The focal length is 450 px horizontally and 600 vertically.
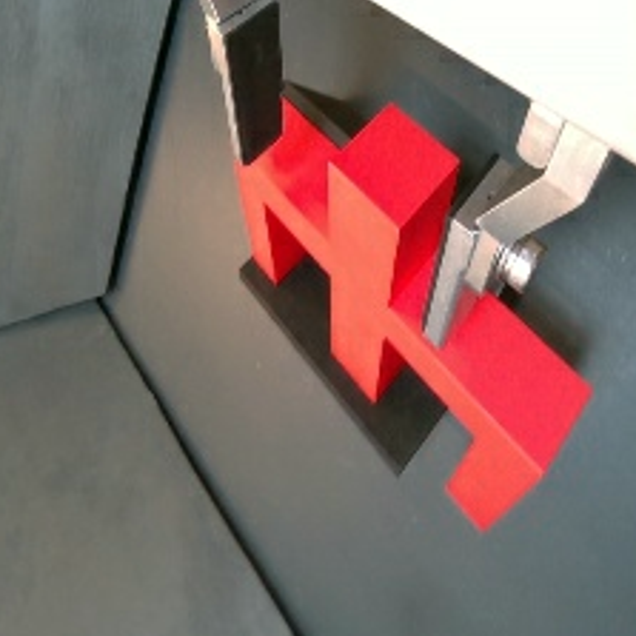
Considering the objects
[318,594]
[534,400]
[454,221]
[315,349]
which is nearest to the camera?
[454,221]

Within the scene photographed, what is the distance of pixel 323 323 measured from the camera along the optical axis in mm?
236

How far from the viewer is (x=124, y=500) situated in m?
0.340

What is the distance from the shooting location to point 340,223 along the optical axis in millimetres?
156

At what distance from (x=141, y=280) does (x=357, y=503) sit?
22.7 cm

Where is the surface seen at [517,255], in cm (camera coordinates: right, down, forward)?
(4.9, -1.2, 10.9)

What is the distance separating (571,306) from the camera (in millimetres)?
190

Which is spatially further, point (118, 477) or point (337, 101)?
point (118, 477)

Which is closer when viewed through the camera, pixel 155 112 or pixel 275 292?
pixel 275 292

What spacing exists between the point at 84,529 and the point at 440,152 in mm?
331

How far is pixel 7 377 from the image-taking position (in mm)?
386

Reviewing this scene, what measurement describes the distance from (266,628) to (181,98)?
0.935 ft

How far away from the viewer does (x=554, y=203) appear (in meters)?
0.095

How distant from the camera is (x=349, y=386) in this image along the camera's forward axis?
0.728 ft

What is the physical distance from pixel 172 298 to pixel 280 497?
143mm

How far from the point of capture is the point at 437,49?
0.211 metres

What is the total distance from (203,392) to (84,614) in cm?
14.3

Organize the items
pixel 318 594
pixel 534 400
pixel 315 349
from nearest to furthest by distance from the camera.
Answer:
pixel 534 400
pixel 315 349
pixel 318 594

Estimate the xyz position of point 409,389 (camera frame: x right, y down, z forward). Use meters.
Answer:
(0.045, 0.026, 0.220)

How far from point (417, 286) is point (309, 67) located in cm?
14.1

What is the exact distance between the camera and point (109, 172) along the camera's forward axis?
0.346m

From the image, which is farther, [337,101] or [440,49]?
[337,101]

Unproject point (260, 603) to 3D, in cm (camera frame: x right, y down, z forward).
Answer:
(-4.0, 14.9, 30.9)
